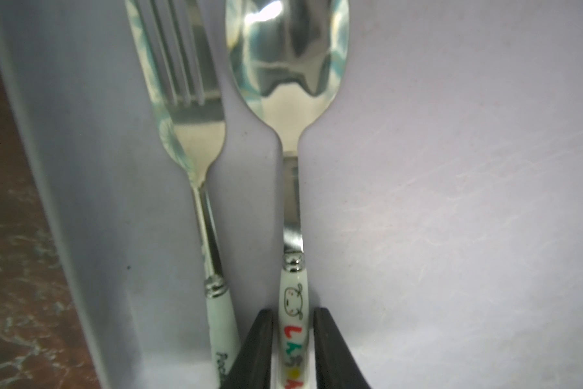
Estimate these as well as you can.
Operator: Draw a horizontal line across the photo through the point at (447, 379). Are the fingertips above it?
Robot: Yes.
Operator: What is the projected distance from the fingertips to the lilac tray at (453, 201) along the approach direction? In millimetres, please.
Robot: Around 17 mm to go.
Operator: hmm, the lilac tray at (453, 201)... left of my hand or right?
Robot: Right.
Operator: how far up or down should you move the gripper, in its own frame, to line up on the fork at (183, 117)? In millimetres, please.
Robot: The TCP, moving up or down in gripper coordinates to center on the fork at (183, 117), needs to go 76 mm up.
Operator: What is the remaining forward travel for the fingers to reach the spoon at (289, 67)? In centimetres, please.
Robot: About 2 cm, forward only.
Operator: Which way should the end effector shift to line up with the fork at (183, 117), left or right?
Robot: It's left for the fork at (183, 117).
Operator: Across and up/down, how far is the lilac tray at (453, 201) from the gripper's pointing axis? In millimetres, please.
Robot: Move the gripper 67 mm to the right and 44 mm up.
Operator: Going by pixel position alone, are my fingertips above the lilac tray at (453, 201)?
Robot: No.
